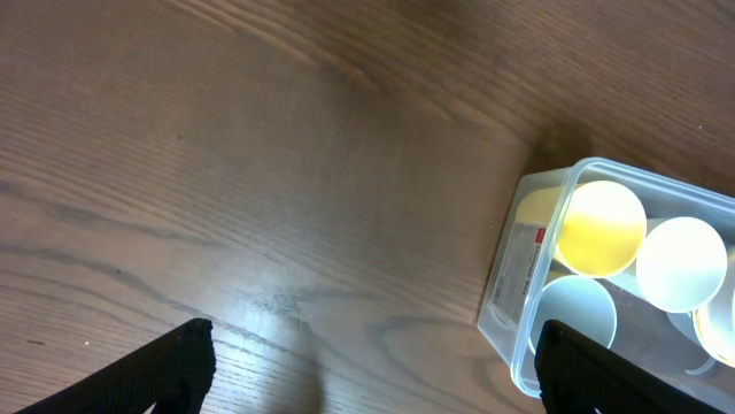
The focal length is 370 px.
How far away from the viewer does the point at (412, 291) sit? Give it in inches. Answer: approximately 14.3 inches
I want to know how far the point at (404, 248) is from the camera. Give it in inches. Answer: approximately 14.2 inches
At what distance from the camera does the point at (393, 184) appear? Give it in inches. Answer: approximately 13.9 inches
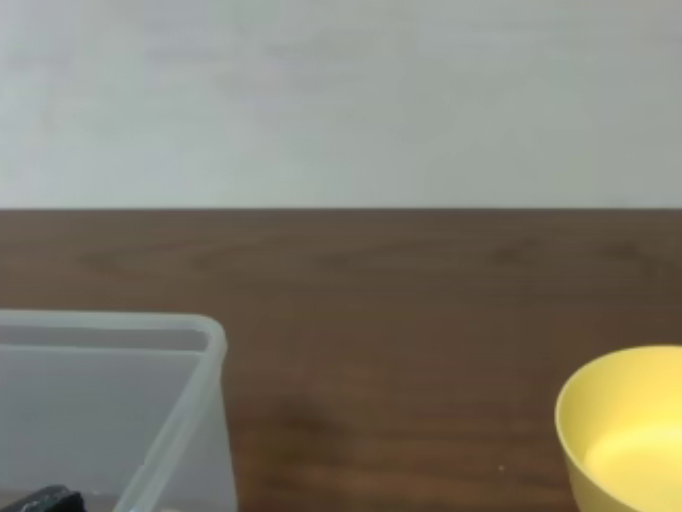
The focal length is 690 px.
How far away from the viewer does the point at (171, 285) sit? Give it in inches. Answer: approximately 20.9 inches
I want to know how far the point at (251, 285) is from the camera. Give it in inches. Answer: approximately 20.5 inches
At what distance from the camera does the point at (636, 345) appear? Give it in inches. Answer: approximately 15.9 inches
